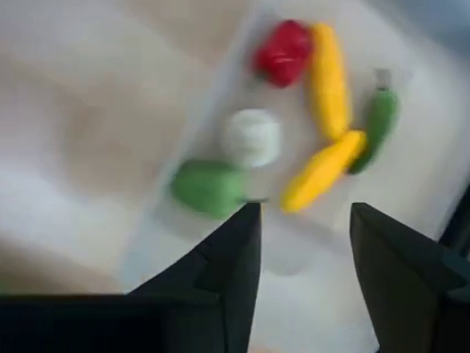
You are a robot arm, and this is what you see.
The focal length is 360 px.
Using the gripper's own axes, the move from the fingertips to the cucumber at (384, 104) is 51 millimetres right, 12 millimetres up and 115 millimetres forward.
